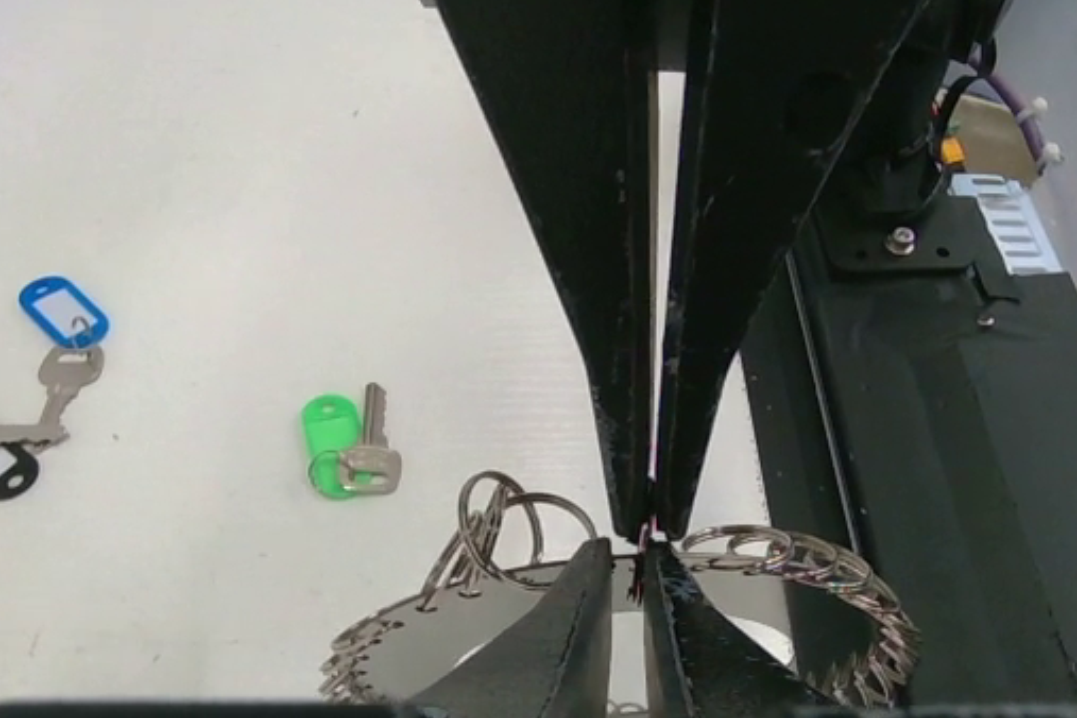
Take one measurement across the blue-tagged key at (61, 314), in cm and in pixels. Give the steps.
Actual span ≈ 2.2 cm
Opposite edges: (45, 331), (82, 294)
Span in pixels = √((82 - 45)² + (331 - 294)²) = 52 px
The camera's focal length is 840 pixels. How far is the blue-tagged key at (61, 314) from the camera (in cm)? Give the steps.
Distance from the camera = focal length · actual span / span in pixels = 840 · 2.2 / 52 = 35.5 cm
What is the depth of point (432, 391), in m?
0.351
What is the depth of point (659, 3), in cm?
8.5
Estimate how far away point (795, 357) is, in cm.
37.9
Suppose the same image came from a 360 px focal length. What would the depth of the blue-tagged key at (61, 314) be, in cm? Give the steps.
Distance from the camera = focal length · actual span / span in pixels = 360 · 2.2 / 52 = 15.2 cm
